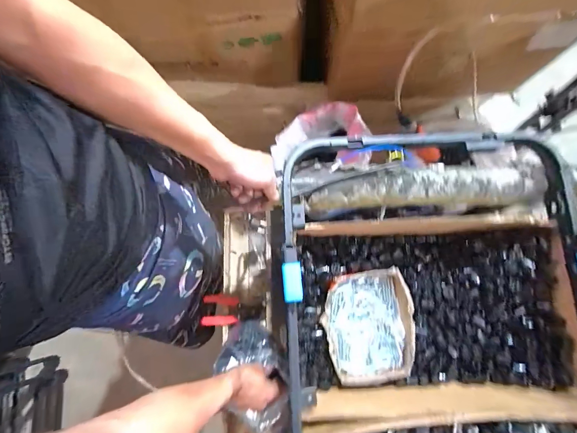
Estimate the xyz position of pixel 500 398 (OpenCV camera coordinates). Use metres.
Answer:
(0.362, 0.310, 0.523)

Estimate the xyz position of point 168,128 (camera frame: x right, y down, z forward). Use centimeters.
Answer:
(-14.9, -10.9, 38.1)

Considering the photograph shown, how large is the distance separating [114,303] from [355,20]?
628 mm

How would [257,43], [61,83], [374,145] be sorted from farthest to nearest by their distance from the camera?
[257,43], [374,145], [61,83]

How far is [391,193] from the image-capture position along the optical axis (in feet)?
1.79

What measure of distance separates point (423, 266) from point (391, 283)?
96 millimetres

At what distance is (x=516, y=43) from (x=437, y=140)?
33.9cm

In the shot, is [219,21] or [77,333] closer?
[219,21]

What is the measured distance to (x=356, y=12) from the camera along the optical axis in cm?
55.2

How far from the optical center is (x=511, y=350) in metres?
0.59

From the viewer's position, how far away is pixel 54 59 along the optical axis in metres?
0.30

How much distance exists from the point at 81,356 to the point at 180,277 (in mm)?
1414

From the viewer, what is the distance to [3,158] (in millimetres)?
219

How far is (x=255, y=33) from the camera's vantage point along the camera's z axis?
2.157ft

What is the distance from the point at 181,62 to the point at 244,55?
0.15m

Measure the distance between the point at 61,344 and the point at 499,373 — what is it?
1.84 m

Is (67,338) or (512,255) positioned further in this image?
(67,338)

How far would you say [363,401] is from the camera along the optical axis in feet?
1.77

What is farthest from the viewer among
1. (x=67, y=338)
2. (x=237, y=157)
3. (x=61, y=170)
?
(x=67, y=338)

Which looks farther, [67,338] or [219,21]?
[67,338]

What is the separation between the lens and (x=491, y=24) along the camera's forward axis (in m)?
0.59

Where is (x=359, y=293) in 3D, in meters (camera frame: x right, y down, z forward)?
(0.146, 0.159, 0.635)

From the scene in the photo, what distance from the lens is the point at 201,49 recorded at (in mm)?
682
